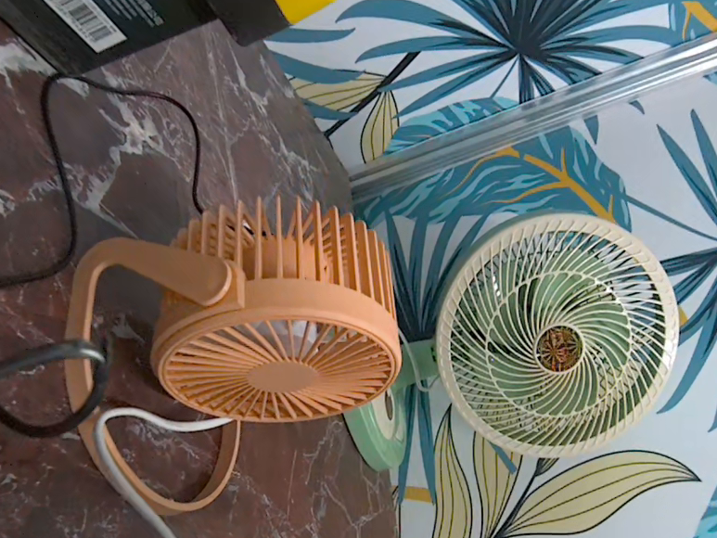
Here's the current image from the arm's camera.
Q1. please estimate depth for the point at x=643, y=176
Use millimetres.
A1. 838 mm

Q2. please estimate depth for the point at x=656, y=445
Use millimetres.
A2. 691 mm

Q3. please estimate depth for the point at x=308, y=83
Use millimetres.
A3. 821 mm

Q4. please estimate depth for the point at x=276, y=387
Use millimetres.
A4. 338 mm

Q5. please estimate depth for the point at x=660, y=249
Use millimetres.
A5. 787 mm

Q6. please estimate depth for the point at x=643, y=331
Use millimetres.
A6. 604 mm

